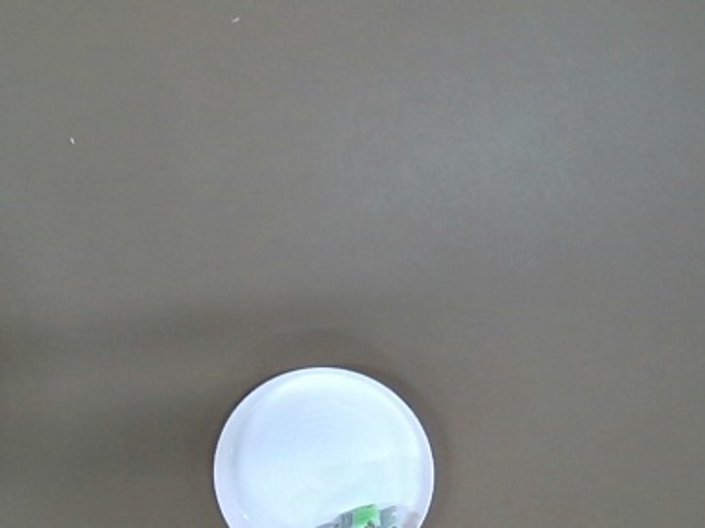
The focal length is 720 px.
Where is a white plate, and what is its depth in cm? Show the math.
Pixel: (323, 479)
Edges: (213, 474), (434, 474)
Size in the image = 434 - 213 = 221 px
True size ≈ 18.5 cm
Depth = focal length · true size / size in the image = 720 · 18.5 / 221 = 60.3 cm
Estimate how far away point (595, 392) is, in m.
0.597
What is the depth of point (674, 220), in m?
0.579
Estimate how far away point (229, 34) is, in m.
0.572
